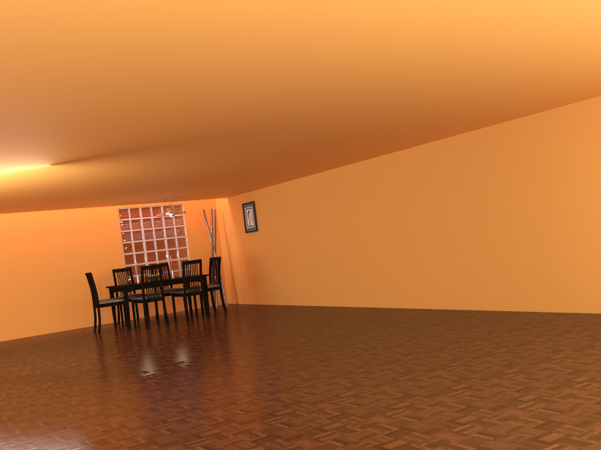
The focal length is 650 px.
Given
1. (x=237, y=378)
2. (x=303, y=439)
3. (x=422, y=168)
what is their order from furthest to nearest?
(x=422, y=168)
(x=237, y=378)
(x=303, y=439)

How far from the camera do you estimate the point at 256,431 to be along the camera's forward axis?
118 inches

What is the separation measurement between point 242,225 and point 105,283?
7.36ft

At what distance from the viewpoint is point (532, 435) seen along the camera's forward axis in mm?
2538

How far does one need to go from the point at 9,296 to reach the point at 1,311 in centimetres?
23

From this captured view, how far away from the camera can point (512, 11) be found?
9.15 ft

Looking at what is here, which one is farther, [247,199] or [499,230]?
[247,199]

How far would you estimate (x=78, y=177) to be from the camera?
600 centimetres

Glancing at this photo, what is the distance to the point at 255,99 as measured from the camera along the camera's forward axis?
12.4 feet

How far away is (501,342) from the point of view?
4.53 metres

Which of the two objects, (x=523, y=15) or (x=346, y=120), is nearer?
(x=523, y=15)

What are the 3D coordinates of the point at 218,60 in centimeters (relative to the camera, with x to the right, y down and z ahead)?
(-37, -74, 293)

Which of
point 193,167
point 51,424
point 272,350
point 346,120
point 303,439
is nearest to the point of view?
point 303,439

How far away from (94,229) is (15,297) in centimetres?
148

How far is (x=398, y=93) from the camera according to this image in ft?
13.5

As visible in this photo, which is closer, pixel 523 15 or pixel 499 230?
pixel 523 15

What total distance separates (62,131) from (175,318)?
5.21 metres

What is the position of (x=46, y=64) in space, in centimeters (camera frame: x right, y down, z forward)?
(-106, -67, 267)

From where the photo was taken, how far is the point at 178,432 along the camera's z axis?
3139 mm

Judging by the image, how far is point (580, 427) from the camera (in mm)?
2574

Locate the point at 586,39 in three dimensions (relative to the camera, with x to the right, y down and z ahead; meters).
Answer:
(1.46, -0.95, 3.42)

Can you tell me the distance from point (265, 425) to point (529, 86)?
2.89 meters

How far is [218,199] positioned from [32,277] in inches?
124
